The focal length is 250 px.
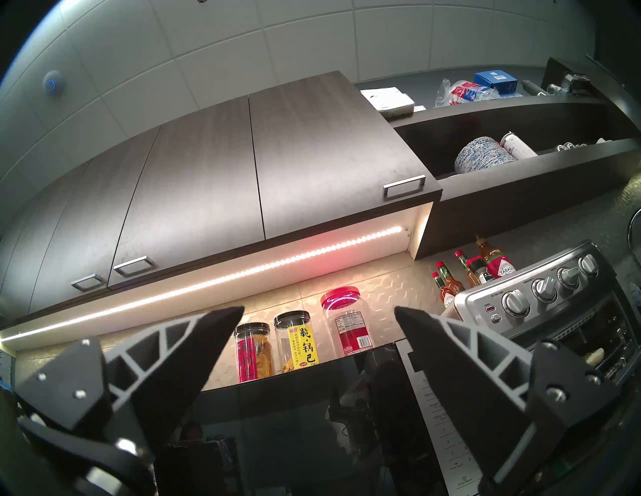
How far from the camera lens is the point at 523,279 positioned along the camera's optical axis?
39.1 cm

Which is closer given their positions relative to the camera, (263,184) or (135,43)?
(263,184)

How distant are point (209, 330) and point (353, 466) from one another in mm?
339

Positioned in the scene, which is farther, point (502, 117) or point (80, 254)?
point (502, 117)

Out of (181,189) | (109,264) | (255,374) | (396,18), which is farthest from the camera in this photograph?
(396,18)

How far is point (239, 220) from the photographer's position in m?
0.626

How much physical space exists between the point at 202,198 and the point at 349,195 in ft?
1.398

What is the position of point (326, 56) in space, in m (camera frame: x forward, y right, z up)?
(1.557, 0.055, 1.333)

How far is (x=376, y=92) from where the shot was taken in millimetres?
908

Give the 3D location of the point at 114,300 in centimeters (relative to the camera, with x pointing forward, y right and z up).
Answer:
(63.7, -60.5, -16.0)

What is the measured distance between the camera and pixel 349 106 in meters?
0.856

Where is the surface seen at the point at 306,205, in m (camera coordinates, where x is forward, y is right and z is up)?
(0.616, -0.030, 0.105)

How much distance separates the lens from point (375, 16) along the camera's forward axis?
139.0 cm

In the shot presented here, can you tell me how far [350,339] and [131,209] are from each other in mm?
793

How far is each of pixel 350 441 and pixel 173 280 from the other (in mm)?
571

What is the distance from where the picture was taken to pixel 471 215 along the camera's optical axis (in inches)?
27.99

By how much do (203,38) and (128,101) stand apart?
689 mm

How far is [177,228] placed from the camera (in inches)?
25.42

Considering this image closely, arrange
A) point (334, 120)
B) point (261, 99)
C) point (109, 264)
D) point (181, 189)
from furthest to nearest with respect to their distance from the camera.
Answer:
point (261, 99) → point (334, 120) → point (181, 189) → point (109, 264)

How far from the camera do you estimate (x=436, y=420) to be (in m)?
0.295

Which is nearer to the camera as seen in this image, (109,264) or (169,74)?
(109,264)

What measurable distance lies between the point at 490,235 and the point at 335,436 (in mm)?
881

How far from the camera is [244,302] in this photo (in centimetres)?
84.6
